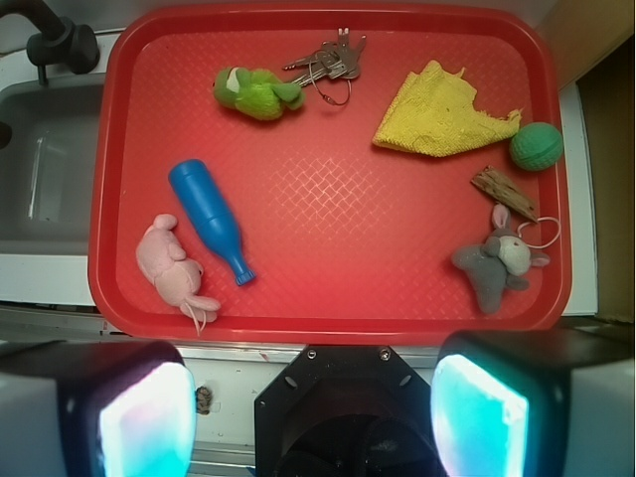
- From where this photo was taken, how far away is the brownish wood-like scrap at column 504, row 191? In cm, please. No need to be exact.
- about 28 cm
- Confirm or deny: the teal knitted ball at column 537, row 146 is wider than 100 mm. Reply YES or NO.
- NO
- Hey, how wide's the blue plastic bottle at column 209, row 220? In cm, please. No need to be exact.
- about 3 cm
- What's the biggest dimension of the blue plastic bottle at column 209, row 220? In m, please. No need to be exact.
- about 0.11 m
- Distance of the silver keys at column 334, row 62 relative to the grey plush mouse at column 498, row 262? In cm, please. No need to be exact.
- about 23 cm
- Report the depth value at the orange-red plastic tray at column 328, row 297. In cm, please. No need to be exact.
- about 28 cm
